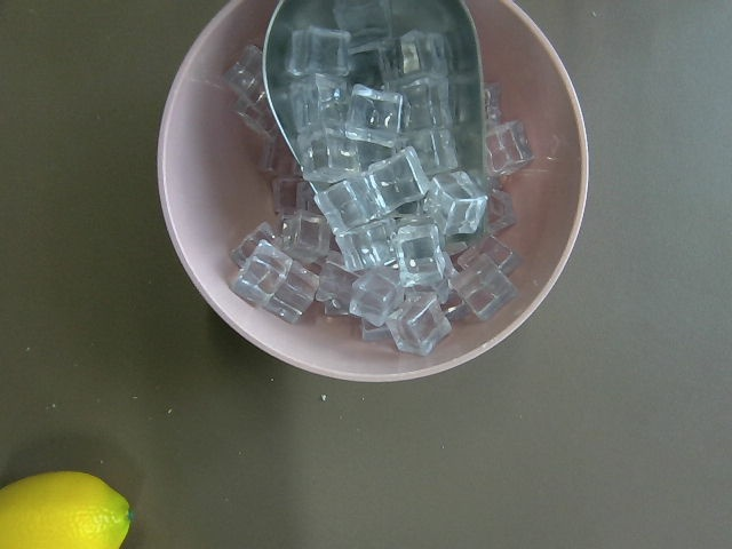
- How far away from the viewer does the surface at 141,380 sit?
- About 34.1 cm from the camera.
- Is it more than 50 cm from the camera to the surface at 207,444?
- No
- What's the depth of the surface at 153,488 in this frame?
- I'd say 34.2 cm.
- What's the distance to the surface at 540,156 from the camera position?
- About 28.4 cm.
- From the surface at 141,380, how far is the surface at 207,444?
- About 6.0 cm, straight-line.
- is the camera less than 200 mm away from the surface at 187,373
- No
